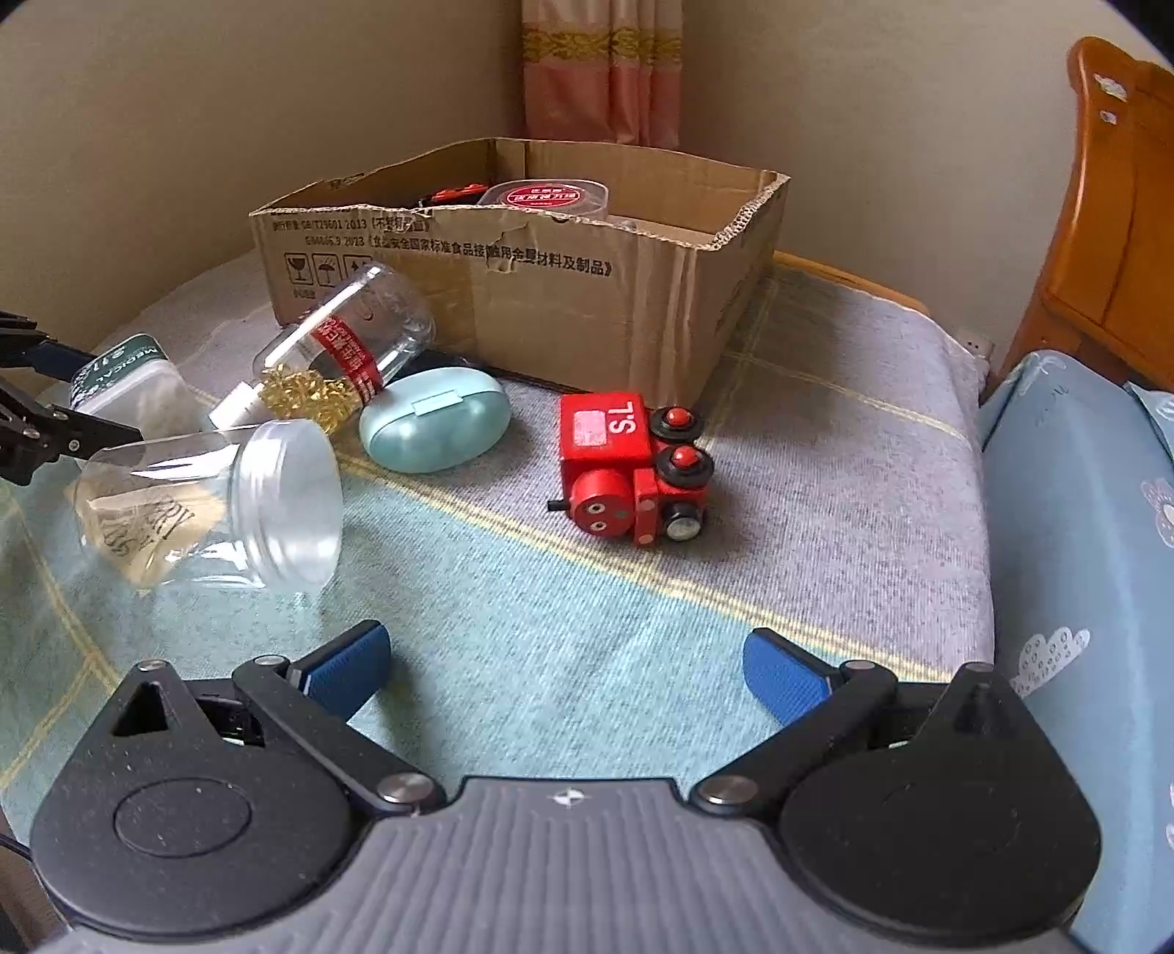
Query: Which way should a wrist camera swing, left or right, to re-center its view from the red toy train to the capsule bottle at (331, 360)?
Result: left
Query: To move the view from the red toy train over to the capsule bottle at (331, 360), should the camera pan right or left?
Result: left
